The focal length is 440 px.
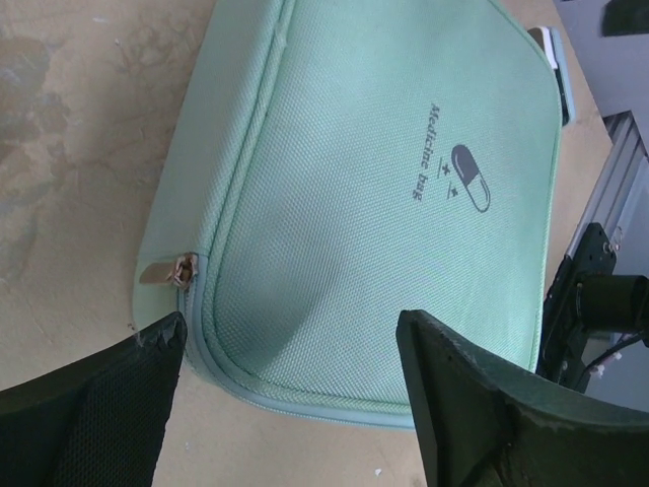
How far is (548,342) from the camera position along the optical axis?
1.482 feet

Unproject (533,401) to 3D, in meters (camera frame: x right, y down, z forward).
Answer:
(0.036, 0.027, 0.075)

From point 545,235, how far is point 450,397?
20.6 centimetres

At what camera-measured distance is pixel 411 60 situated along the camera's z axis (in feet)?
0.701

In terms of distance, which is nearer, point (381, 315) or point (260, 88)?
point (260, 88)

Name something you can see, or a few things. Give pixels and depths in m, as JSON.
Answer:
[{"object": "dark pill logo", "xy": [470, 178], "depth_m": 0.233}]

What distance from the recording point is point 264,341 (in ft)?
0.544

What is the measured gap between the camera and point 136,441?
10.8 centimetres

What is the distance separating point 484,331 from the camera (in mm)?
241

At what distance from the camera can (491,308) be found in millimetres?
245

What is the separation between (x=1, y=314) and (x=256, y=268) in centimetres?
12.6

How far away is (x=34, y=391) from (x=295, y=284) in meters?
0.103

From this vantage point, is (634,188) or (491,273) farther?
(634,188)

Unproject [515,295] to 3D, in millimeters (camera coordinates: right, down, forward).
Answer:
(113, 31, 258)

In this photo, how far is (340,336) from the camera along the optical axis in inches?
7.28

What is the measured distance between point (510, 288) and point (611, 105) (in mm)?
512

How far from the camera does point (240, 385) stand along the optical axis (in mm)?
159

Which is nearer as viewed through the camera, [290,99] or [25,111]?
[290,99]
